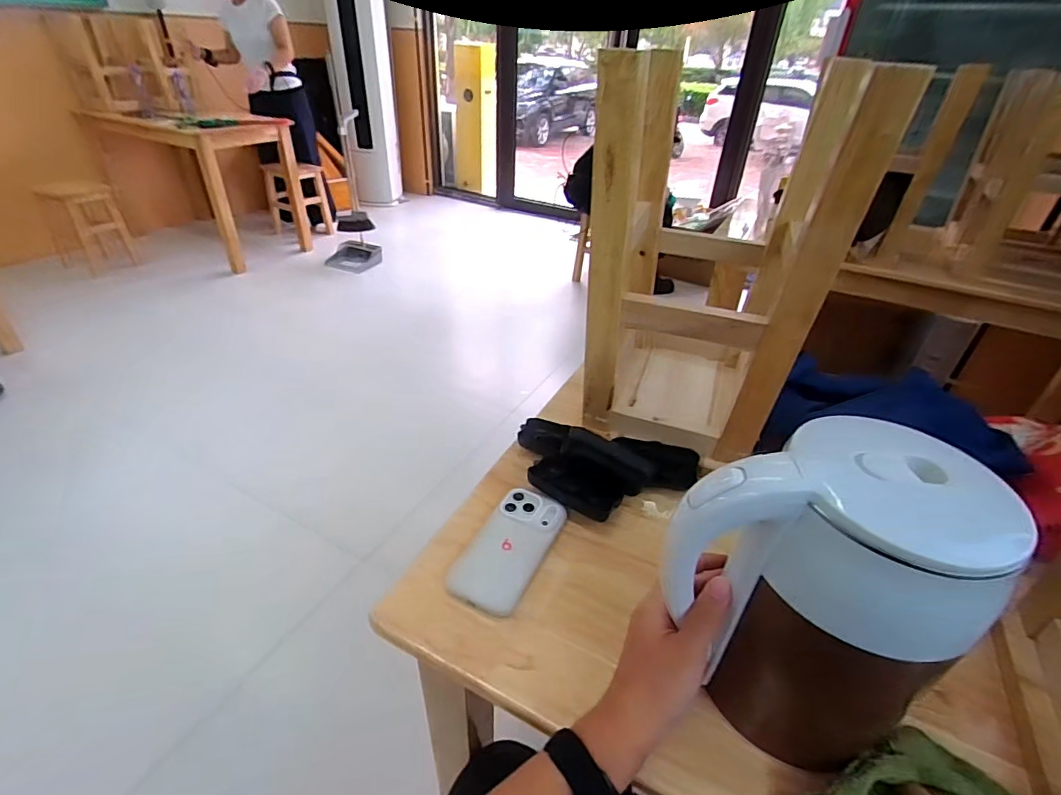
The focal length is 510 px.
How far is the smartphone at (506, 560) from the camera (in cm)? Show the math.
Edge pixels: (538, 493), (472, 605)
Physical size parallel to the image plane: about 13.9 cm
Apparent size = sqrt((538 - 472)^2 + (605 - 493)^2) = 130 px
Distance from the camera = focal length * physical size / apparent size = 510 * 13.9 / 130 = 54.5 cm
